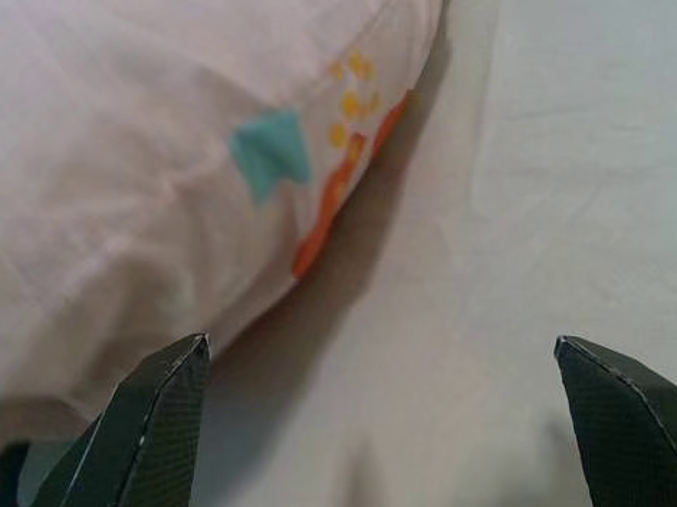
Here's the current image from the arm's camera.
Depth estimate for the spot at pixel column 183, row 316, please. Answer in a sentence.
The depth is 167 millimetres.
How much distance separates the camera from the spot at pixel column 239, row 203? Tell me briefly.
Somewhere near 170 millimetres.
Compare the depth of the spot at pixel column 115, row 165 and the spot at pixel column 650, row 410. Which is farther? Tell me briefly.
The spot at pixel column 115, row 165, by depth.
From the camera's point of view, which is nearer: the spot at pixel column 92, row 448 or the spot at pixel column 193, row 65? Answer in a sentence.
The spot at pixel column 92, row 448 is the nearer one.
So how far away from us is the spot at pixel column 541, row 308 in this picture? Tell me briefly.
About 206 millimetres.
